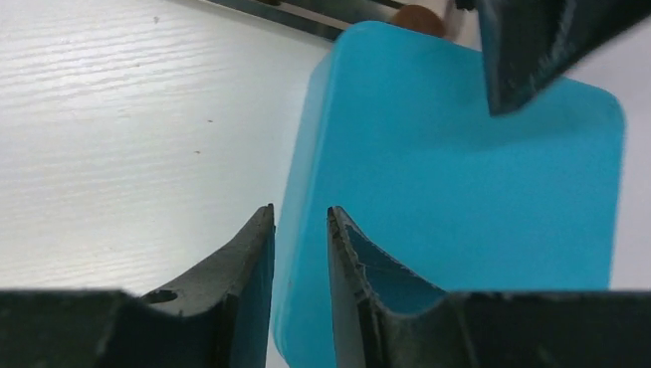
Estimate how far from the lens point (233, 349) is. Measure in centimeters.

7.0 centimeters.

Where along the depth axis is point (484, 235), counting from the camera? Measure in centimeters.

23.5 centimeters.

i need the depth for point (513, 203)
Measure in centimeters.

24.0 centimeters.

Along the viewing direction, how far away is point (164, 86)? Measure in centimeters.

25.4 centimeters.

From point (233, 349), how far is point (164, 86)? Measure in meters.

0.220 meters.

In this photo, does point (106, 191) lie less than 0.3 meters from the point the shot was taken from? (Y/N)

Y.

